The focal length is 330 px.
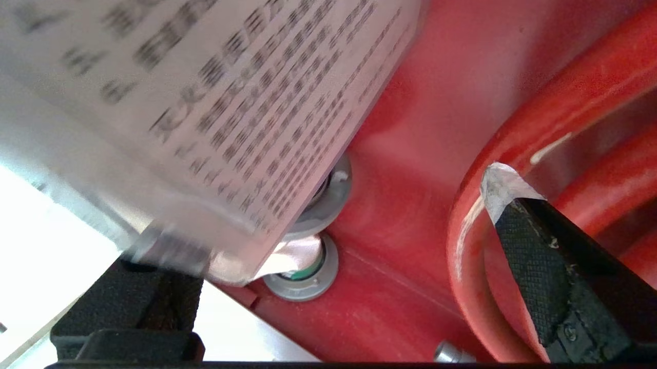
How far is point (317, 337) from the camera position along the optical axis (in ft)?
1.42

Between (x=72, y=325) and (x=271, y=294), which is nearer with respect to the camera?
(x=72, y=325)

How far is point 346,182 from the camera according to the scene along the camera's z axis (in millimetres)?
252

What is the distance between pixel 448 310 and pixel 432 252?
13.6 centimetres

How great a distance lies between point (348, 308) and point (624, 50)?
0.42 meters

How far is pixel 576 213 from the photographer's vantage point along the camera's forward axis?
0.403 ft

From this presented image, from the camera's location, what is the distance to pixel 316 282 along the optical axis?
1.435ft

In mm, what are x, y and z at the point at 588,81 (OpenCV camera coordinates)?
(76, -30, 96)

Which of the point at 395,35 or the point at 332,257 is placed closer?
the point at 395,35

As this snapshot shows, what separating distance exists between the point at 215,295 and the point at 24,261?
358 millimetres

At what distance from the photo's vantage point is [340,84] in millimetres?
113

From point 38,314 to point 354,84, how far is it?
47.9cm

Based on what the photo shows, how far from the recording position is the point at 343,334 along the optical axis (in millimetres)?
436

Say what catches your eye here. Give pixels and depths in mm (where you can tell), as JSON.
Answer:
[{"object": "grey round fitting", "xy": [308, 277], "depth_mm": 429}, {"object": "red hose", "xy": [513, 128], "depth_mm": 120}, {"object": "card", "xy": [205, 102]}]

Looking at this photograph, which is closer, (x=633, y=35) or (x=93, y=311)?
(x=93, y=311)

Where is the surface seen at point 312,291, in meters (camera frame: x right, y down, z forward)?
(-0.023, 0.144, 0.439)

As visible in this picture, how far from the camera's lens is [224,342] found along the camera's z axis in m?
0.39

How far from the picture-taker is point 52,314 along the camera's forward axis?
385 millimetres
